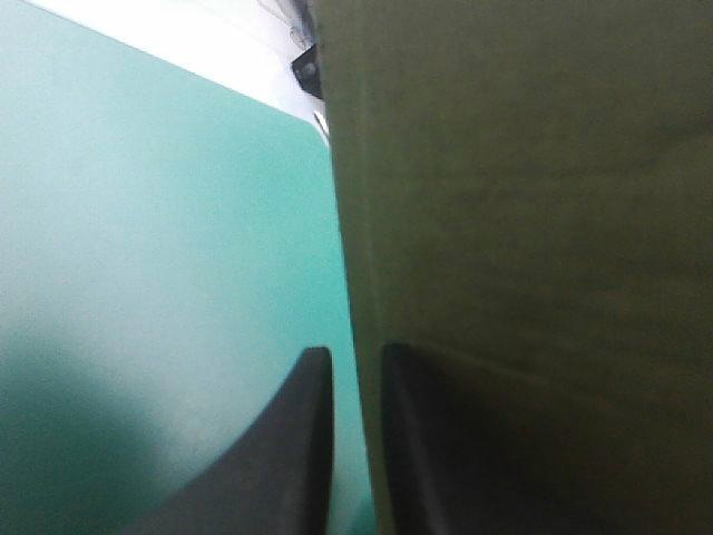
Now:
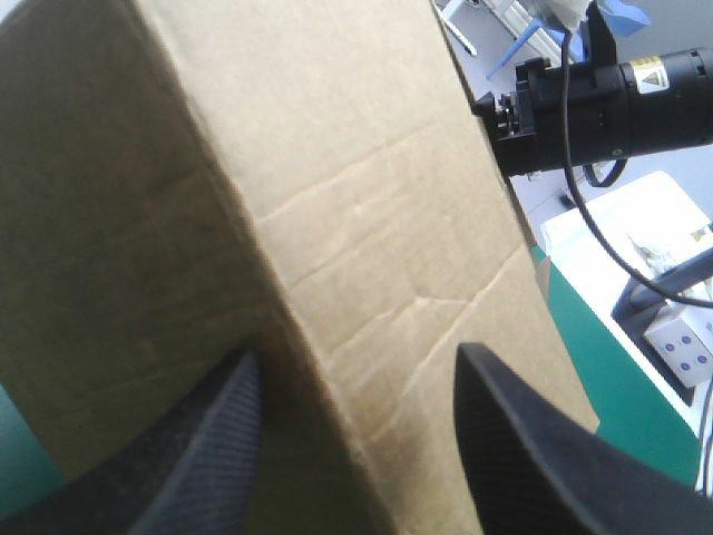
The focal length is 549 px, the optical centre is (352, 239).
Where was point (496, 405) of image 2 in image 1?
on the gripper
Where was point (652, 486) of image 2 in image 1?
on the gripper
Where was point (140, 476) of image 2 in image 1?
on the gripper
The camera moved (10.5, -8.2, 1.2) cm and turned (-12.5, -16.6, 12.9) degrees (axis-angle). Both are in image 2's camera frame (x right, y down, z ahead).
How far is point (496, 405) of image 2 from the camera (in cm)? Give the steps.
Same point in image 1: it moves with the camera, so can't triangulate
Depth ~ 9.1 cm
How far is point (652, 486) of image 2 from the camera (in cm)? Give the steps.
Same point in image 1: it moves with the camera, so can't triangulate
Depth ~ 6.6 cm
